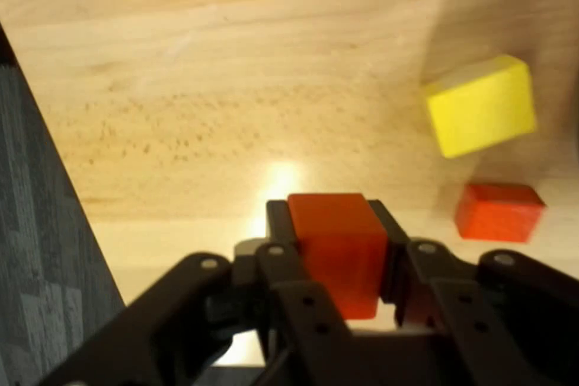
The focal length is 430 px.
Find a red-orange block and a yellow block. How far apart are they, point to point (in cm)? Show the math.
Red-orange block: pixel (499, 212), depth ≈ 23.8 cm
Yellow block: pixel (480, 104), depth ≈ 18.9 cm
Offset across the image ≈ 5.8 cm
Depth offset = 23.8 - 18.9 = 4.9 cm
Distance = sqrt(offset across the image^2 + depth offset^2) = sqrt(5.8^2 + 4.9^2) = 7.6 cm
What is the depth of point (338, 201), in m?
0.159
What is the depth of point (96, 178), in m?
0.276
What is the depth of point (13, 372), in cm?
211.8
